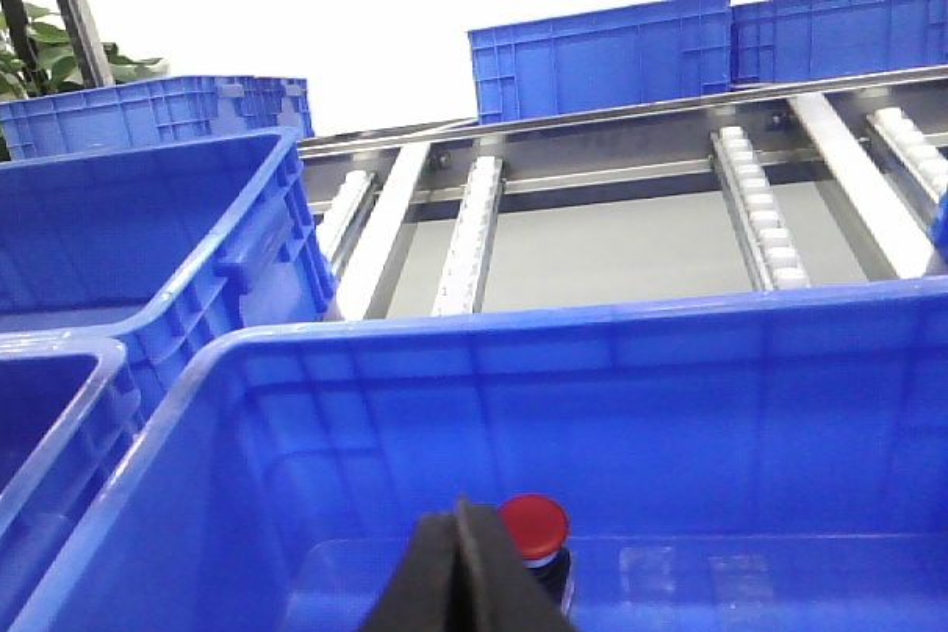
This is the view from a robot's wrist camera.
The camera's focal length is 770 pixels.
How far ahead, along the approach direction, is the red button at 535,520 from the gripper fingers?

~0.234 m

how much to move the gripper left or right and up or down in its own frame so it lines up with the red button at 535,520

right: 0.042 m, then down: 0.140 m

